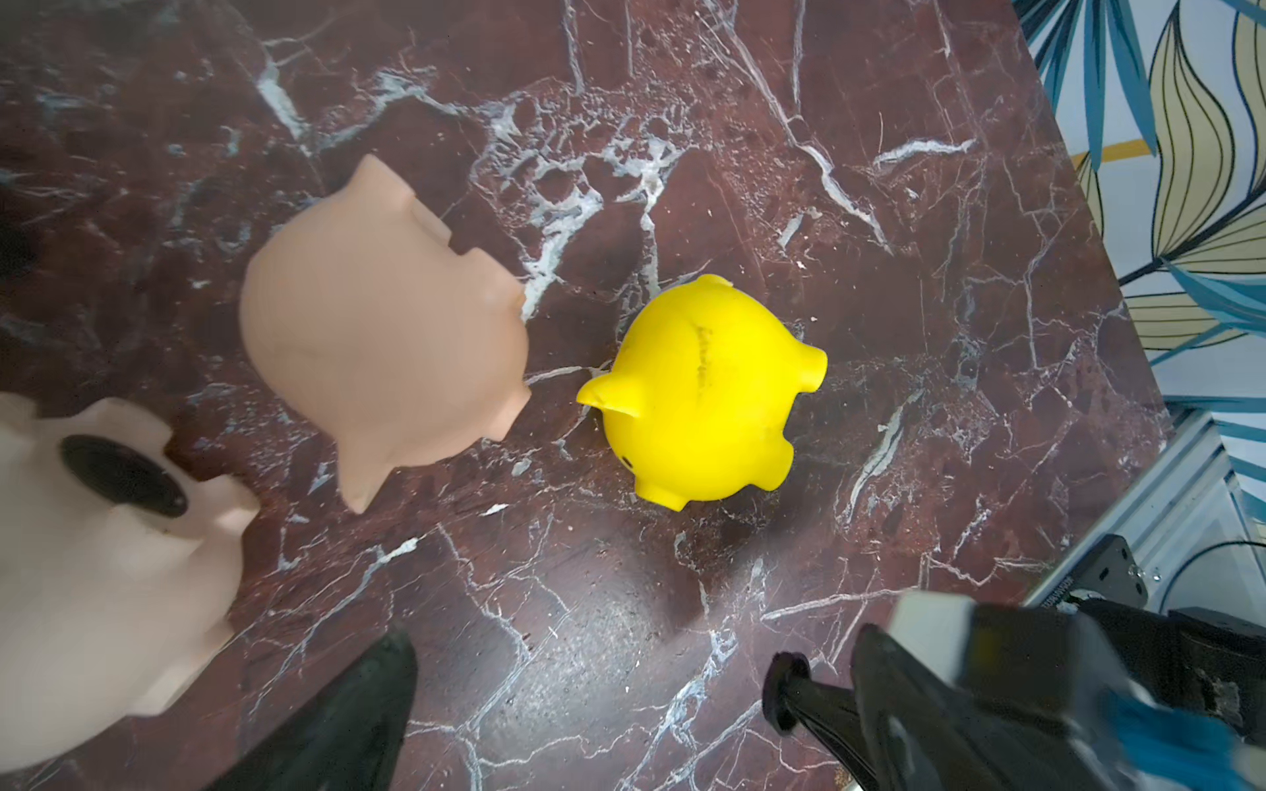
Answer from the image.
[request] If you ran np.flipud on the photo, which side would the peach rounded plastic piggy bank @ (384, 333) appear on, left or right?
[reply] left
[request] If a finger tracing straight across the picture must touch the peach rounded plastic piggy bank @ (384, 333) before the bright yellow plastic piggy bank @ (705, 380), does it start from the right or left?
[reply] left
